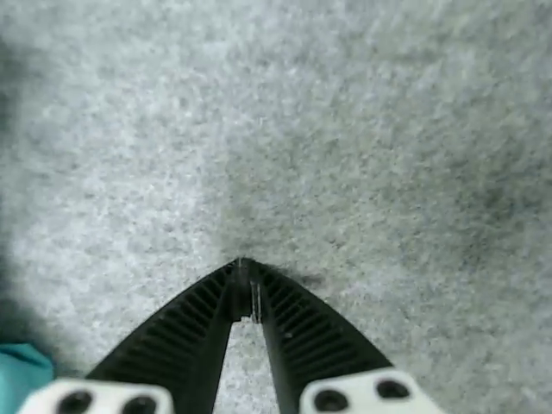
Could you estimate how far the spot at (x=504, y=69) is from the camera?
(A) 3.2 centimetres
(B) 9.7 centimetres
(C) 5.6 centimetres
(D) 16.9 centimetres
(B) 9.7 centimetres

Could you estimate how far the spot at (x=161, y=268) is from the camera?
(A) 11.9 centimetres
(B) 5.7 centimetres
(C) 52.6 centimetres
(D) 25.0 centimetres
(A) 11.9 centimetres

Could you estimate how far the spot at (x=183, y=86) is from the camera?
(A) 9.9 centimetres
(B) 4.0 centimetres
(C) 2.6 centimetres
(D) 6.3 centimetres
(A) 9.9 centimetres

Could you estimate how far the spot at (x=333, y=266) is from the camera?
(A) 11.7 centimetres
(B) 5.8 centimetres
(A) 11.7 centimetres

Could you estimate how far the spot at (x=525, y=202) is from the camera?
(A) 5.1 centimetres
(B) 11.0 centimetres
(B) 11.0 centimetres

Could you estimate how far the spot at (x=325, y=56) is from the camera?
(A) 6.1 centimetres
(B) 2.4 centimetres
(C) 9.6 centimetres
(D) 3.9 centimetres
(C) 9.6 centimetres

